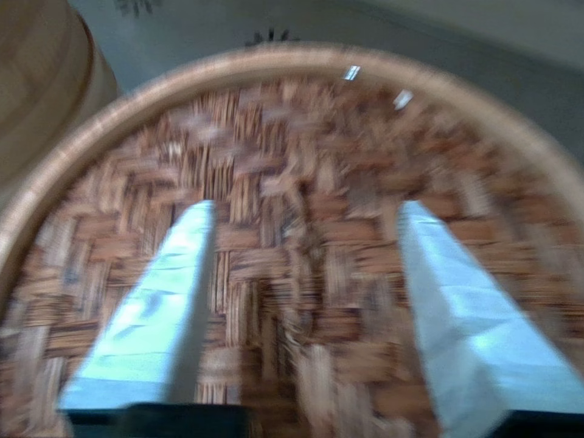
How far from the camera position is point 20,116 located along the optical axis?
28.4 centimetres

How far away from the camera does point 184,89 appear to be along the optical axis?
0.233 meters

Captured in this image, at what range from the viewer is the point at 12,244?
194 mm

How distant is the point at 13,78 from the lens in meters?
0.272

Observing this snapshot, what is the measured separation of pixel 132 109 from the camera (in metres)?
0.225

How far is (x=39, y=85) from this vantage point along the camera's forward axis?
0.297 meters

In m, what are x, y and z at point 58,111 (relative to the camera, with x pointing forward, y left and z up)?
(0.320, 0.198, 0.091)

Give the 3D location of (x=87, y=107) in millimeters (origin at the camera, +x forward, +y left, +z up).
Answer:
(359, 194, 105)

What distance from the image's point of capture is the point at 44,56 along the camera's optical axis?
0.305m

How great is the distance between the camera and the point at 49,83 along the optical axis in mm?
309

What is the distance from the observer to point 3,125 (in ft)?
0.894

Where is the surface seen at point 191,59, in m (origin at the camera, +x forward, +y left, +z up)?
(0.578, 0.150, 0.239)
